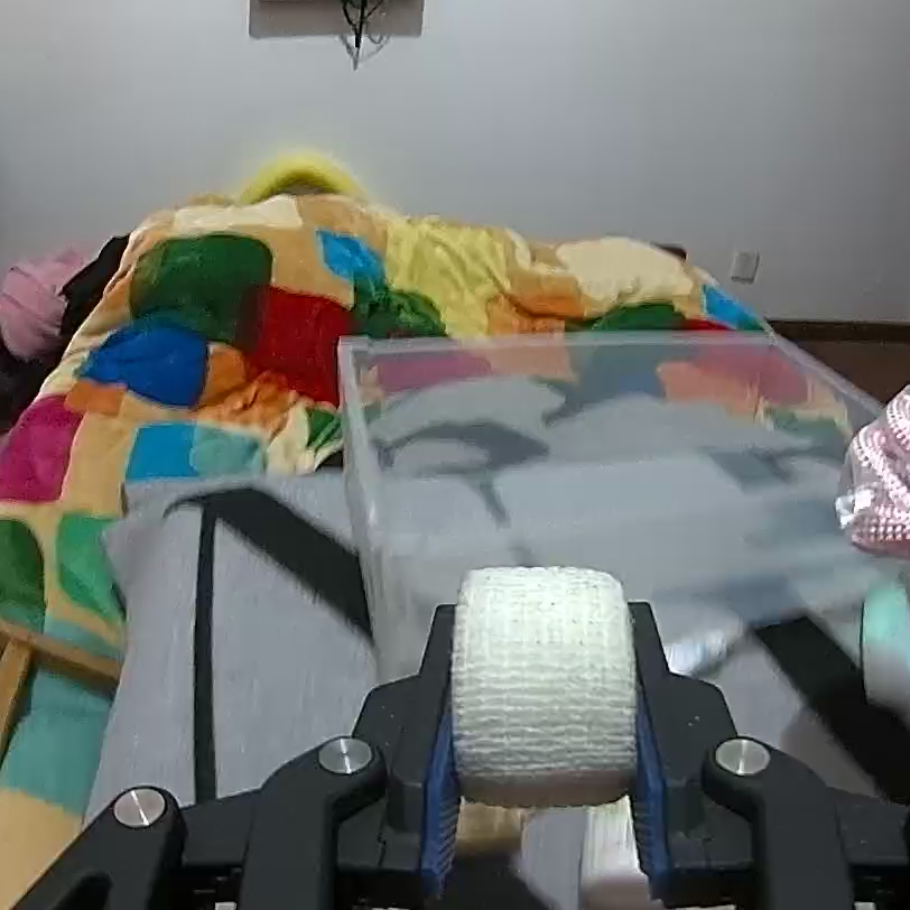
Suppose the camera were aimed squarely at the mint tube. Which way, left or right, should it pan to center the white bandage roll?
Left
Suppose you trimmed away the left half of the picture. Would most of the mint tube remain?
Yes
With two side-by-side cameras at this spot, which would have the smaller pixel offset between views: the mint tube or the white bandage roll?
The mint tube
